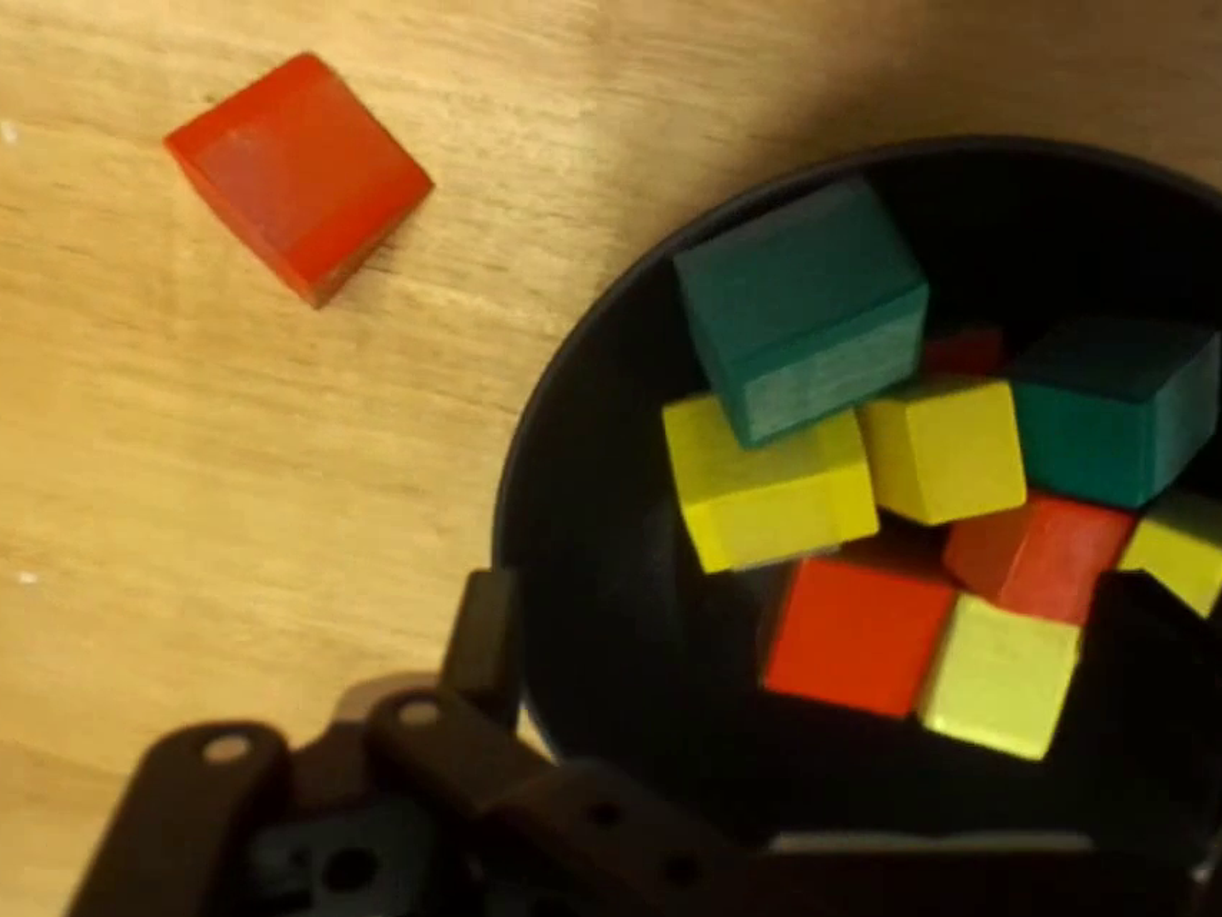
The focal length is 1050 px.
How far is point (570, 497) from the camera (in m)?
0.226
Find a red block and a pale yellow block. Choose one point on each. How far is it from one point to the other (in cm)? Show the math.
Red block: at (1029, 555), depth ≈ 22.5 cm
Pale yellow block: at (992, 703), depth ≈ 23.8 cm
Offset across the image ≈ 3.4 cm
Depth offset = 23.8 − 22.5 = 1.3 cm
Distance = √(offset across the image² + depth offset²) = √(3.4² + 1.3²) = 3.6 cm
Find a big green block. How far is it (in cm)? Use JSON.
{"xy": [807, 291], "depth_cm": 19.0}
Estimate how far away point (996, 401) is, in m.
0.211
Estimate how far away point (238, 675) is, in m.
0.318
